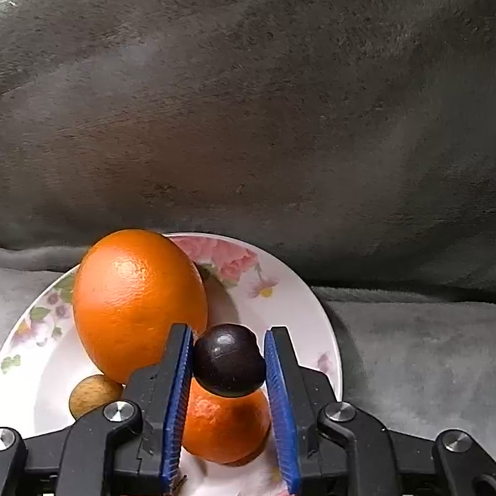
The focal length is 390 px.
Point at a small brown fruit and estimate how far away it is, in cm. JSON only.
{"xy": [93, 394], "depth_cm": 16.5}
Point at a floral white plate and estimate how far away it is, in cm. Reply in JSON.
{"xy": [285, 295], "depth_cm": 18.3}
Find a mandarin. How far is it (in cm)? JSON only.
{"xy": [225, 425], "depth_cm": 13.6}
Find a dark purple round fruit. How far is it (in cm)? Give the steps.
Position in the image: (228, 360)
Edges: (213, 326), (240, 397)
Size in the image = √((240 - 213)² + (397 - 326)²) = 76 px
True size ≈ 2.4 cm
Distance = focal length × true size / size in the image = 390 × 2.4 / 76 = 12.3 cm
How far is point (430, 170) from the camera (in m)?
0.141
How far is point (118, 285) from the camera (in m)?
0.160
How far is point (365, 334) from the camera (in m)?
0.186
